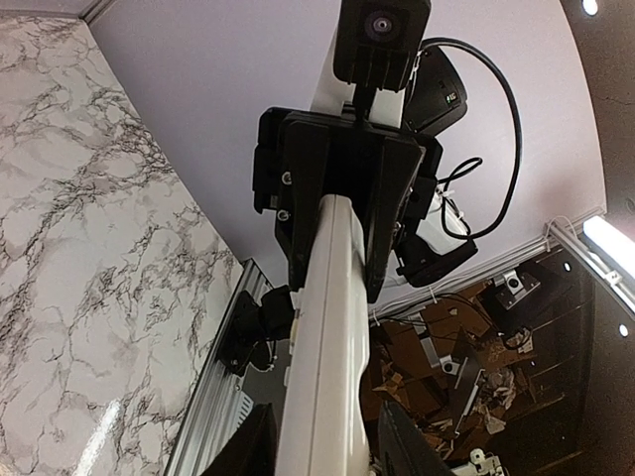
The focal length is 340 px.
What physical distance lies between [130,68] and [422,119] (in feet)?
2.258

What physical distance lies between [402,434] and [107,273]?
0.459m

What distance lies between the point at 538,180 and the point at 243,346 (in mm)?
746

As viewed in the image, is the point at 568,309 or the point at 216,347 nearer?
the point at 216,347

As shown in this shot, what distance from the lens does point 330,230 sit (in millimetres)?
119

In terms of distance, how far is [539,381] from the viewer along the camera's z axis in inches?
129.47

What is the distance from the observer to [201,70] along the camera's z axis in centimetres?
60.1

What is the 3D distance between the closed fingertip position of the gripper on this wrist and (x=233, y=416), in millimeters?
497

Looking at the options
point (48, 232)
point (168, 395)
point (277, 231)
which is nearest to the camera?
point (277, 231)

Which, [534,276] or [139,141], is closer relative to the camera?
[139,141]

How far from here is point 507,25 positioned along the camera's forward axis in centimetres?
52.0

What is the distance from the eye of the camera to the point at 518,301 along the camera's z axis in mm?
743

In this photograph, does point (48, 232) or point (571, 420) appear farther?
point (571, 420)

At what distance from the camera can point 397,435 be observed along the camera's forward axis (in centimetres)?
7.1

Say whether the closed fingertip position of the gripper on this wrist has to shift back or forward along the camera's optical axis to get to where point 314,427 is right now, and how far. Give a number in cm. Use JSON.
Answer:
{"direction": "back", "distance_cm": 3.6}

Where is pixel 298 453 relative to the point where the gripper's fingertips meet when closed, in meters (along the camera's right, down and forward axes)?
(-0.006, -0.015, -0.040)

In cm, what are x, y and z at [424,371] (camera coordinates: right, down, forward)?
(85.4, 108.1, 263.1)

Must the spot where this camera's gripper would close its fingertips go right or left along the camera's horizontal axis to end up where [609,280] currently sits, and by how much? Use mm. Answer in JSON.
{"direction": "right", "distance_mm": 557}

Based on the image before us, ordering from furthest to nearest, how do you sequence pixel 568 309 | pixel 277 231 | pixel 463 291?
pixel 568 309 > pixel 463 291 > pixel 277 231

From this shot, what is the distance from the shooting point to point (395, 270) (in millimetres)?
543

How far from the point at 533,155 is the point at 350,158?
69.0 centimetres

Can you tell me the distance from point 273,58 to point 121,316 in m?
0.537

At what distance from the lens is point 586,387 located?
332.2 cm

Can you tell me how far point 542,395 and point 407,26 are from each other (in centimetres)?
468.5

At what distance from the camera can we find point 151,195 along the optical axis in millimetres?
556

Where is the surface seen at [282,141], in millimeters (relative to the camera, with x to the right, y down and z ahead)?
(-20, -50, 155)

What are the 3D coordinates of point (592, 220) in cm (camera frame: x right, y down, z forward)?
(58.6, -5.2, 56.7)
